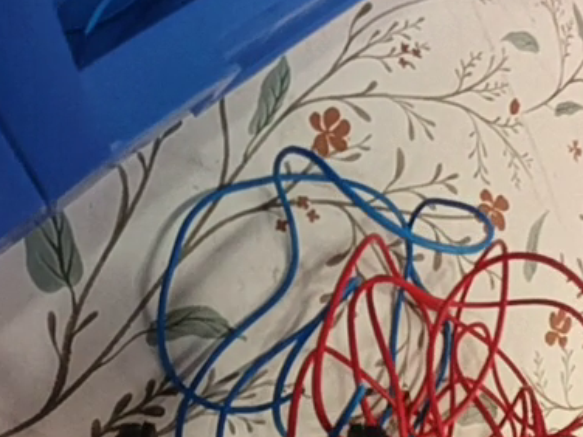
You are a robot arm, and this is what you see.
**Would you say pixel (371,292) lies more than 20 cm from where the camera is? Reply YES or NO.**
NO

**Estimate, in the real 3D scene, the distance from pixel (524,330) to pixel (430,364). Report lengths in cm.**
Around 6.5 cm.

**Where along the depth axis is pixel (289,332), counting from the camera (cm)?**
Maybe 14.9 cm.

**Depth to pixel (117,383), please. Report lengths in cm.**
I'd estimate 12.7 cm.

